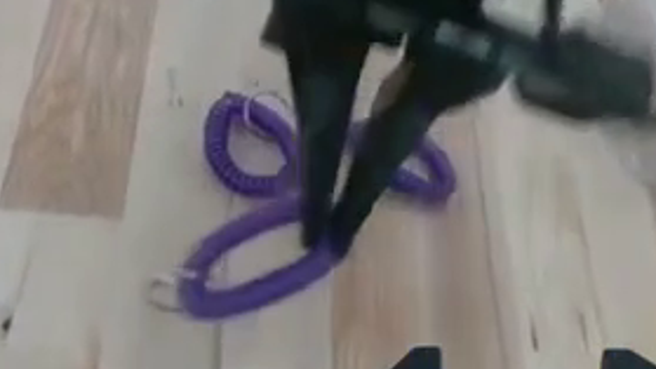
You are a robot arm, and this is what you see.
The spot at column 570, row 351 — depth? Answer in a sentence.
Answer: It's about 33.6 centimeters away.
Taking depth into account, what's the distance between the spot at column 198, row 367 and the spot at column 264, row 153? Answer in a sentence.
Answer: They're about 10.9 centimeters apart.
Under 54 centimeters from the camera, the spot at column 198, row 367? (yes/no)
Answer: Yes
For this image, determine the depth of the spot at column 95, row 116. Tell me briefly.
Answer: Close to 36.1 centimeters.
